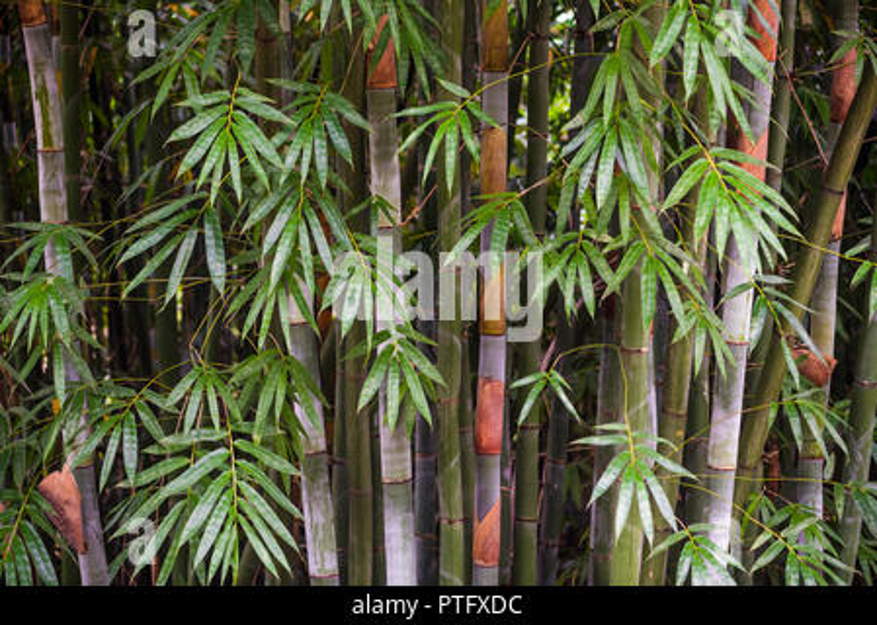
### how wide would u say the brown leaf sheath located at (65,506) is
0.3 feet.

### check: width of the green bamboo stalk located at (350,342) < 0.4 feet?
Yes.

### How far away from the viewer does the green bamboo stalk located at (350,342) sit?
9.1 feet.

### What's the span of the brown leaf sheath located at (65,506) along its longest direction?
0.7 feet.

